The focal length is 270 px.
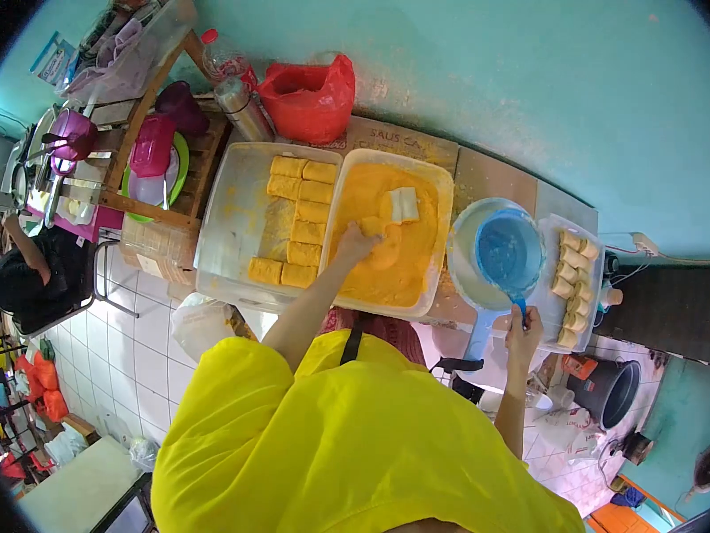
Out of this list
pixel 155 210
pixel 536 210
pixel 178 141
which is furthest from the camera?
pixel 536 210

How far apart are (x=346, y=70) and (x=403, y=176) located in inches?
10.61

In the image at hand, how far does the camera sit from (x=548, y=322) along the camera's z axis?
2.134 feet

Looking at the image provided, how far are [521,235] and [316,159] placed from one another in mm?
499

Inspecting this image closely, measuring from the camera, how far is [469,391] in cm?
123.2

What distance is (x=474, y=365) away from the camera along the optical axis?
520 millimetres

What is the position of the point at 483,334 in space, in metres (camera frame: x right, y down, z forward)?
(0.269, 0.142, 0.514)

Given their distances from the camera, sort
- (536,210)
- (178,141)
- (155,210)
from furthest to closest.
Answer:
1. (536,210)
2. (178,141)
3. (155,210)

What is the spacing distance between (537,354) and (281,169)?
1.018 metres

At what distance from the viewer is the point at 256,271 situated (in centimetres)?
58.3

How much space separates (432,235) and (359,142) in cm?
29.0

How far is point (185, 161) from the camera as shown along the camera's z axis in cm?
52.1

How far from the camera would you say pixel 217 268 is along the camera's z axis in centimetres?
61.0

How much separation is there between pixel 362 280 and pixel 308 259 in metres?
0.126

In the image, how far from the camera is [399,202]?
0.568 metres

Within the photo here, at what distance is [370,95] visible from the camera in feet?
1.843

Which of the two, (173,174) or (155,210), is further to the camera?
(173,174)

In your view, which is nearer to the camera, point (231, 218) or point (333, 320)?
point (231, 218)

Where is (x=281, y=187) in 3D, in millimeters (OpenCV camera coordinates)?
(-165, -177, 584)

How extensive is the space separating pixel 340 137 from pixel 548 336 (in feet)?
2.678

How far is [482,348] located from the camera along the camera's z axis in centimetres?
51.6

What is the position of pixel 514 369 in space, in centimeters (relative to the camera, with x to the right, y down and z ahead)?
(25.6, 16.5, 36.3)
